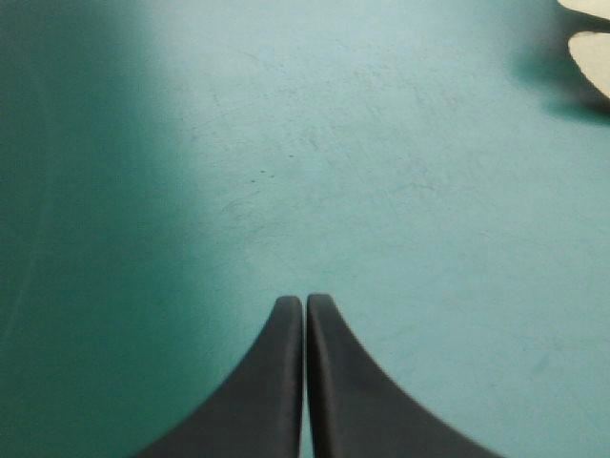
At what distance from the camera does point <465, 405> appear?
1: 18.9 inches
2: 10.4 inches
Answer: 2: 10.4 inches
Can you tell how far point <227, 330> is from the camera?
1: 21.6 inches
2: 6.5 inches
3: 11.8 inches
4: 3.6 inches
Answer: 3: 11.8 inches
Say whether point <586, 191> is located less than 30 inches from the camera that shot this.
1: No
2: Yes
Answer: 2: Yes
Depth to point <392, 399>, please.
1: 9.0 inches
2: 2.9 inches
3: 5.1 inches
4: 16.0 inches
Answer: 2: 2.9 inches
